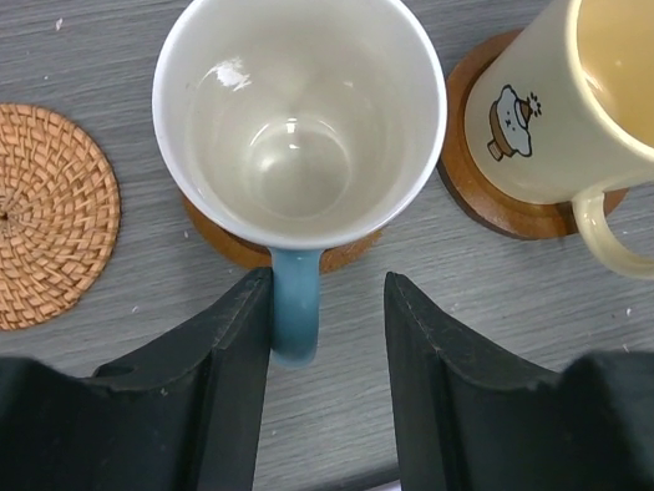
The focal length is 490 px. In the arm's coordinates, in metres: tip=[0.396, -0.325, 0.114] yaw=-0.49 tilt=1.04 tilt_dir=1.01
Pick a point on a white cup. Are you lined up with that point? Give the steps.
White cup: pixel (299, 105)
Spot straight below the gripper: (326, 281)
Error right in the image ≈ -0.007 m
Error up in the image ≈ 0.075 m
Image right, in the arm's axes = (cos(yaw), sin(yaw)) = (cos(-0.49), sin(-0.49)) = (0.882, -0.471)
Image up, in the arm's axes = (-sin(yaw), cos(yaw)) = (0.471, 0.882)
Move = error right · image right + error up · image up = -0.007 · (0.882, -0.471) + 0.075 · (0.471, 0.882) = (0.029, 0.069) m
New position = tip + move = (0.396, -0.325) + (0.029, 0.069) = (0.425, -0.256) m
Length of the move = √(0.029² + 0.069²) = 0.075 m
Lined up (within 0.02 m)? 0.075 ≥ 0.02, so no
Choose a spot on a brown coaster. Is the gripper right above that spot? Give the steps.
Brown coaster: pixel (28, 206)
Spot straight below the gripper: (326, 281)
Error right in the image ≈ -0.132 m
Error up in the image ≈ 0.036 m
Image right, in the arm's axes = (cos(yaw), sin(yaw)) = (cos(-0.49), sin(-0.49)) = (0.882, -0.471)
Image up, in the arm's axes = (-sin(yaw), cos(yaw)) = (0.471, 0.882)
Move = error right · image right + error up · image up = -0.132 · (0.882, -0.471) + 0.036 · (0.471, 0.882) = (-0.099, 0.094) m
New position = tip + move = (0.396, -0.325) + (-0.099, 0.094) = (0.297, -0.231) m
Length of the move = √((-0.099)² + 0.094²) = 0.137 m
Lined up (within 0.02 m)? 0.137 ≥ 0.02, so no
